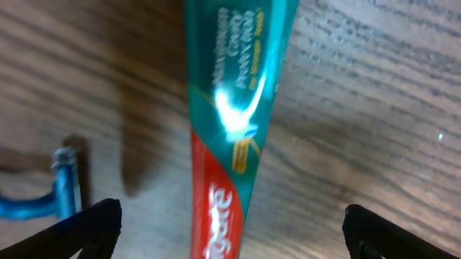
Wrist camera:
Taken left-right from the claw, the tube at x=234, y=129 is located 0.2 cm to the right.
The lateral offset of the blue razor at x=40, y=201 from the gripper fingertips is 7.4 cm to the left.
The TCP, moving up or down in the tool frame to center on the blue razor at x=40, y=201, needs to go 0.7 cm up.
